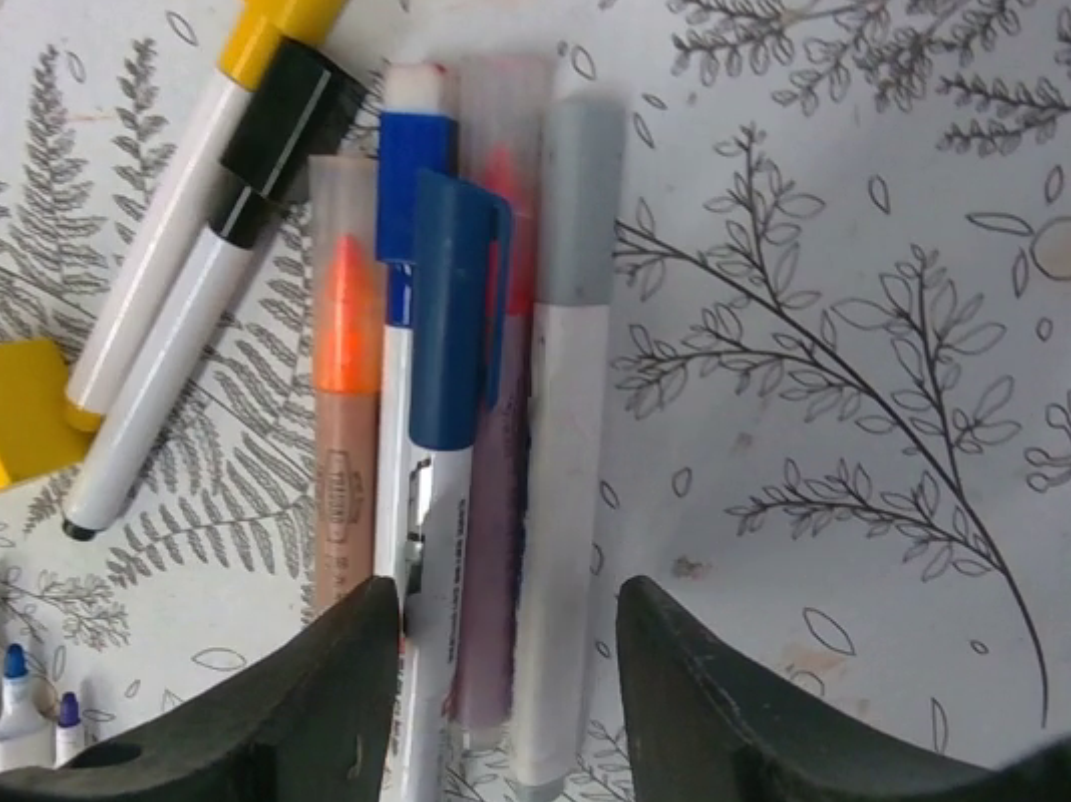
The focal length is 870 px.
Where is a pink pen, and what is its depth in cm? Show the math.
Position in the image: (504, 81)
Endpoints: (501, 739), (505, 57)
Apparent size = sqrt((505 - 501)**2 + (739 - 57)**2) = 682 px
Actual size ~ 12.0 cm
Depth = focal length * actual size / apparent size = 870 * 12.0 / 682 = 15.3 cm
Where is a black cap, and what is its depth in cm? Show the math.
Position in the image: (303, 107)
Endpoints: (232, 242), (328, 59)
Apparent size = sqrt((328 - 232)**2 + (242 - 59)**2) = 207 px
Actual size ~ 3.4 cm
Depth = focal length * actual size / apparent size = 870 * 3.4 / 207 = 14.3 cm
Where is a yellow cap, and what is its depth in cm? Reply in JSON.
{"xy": [249, 55], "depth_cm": 13.8}
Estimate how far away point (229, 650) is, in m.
0.182
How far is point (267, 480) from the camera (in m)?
0.169
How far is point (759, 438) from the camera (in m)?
0.145
